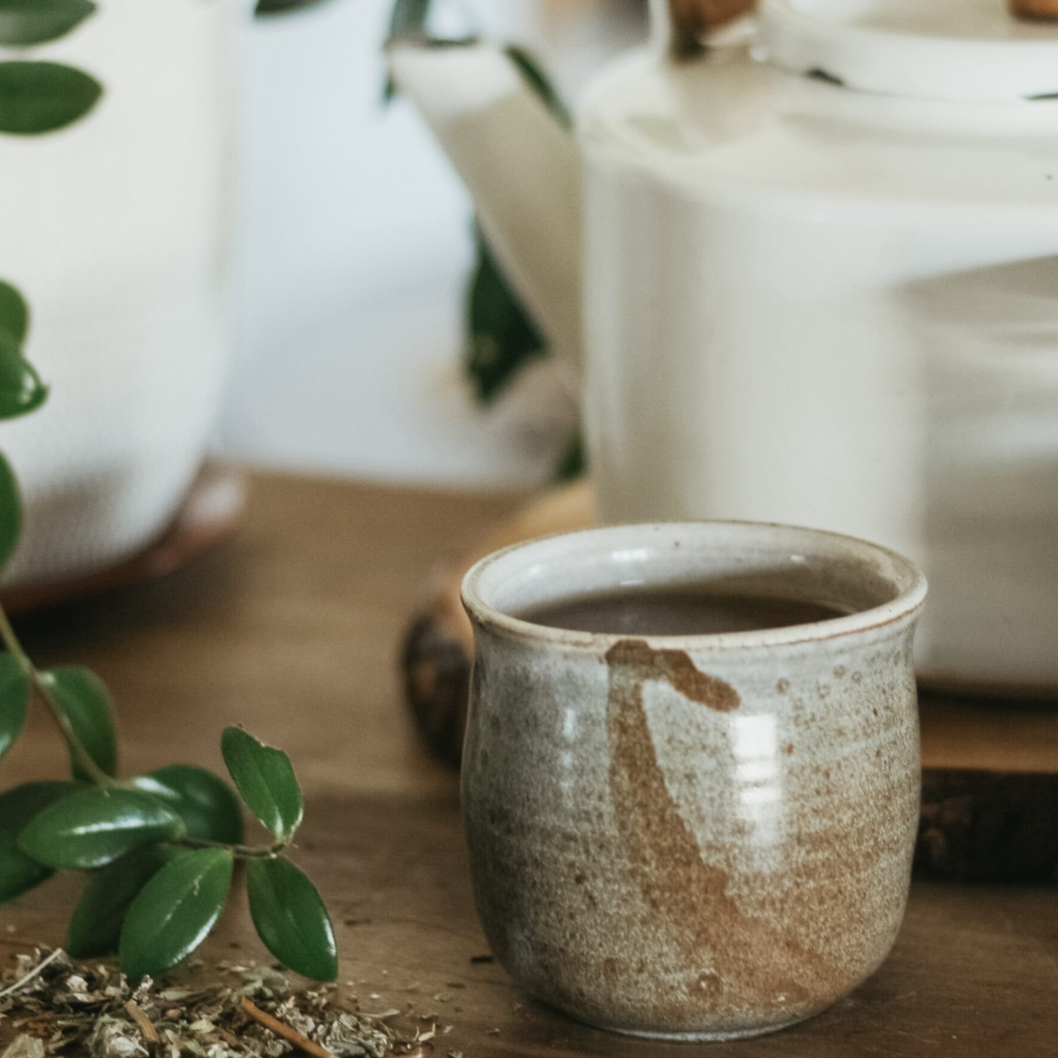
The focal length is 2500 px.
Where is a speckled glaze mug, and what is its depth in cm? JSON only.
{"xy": [694, 781], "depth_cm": 40.7}
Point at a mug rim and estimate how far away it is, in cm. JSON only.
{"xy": [736, 639], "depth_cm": 40.3}
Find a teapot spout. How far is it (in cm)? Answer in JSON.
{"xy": [508, 171], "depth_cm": 58.3}
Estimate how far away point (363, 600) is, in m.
0.66
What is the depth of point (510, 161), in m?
0.58
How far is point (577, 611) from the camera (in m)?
0.45
